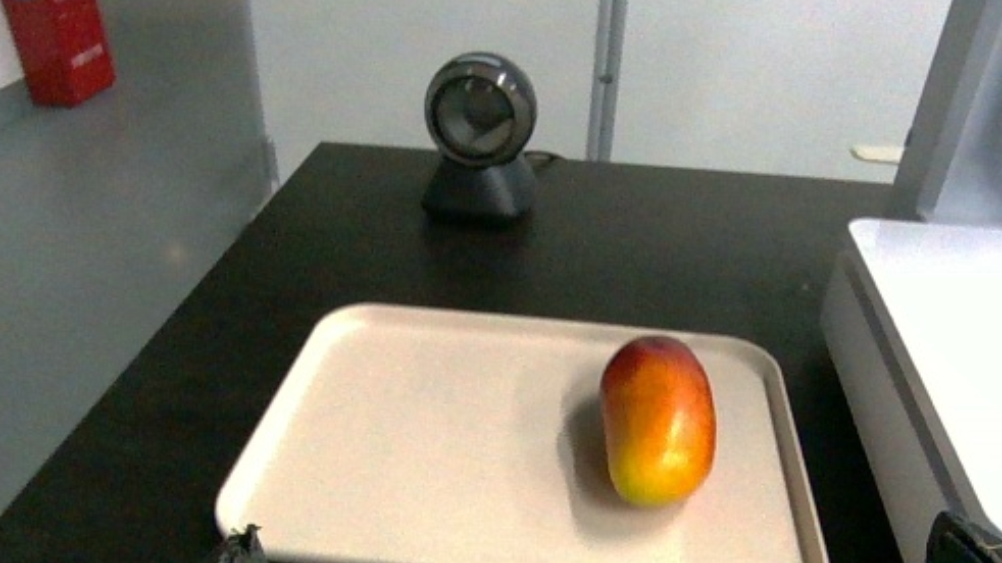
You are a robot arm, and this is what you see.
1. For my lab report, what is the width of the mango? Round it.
About 2 inches.
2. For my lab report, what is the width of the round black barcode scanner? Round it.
About 3 inches.
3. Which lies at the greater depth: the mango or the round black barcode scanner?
The round black barcode scanner.
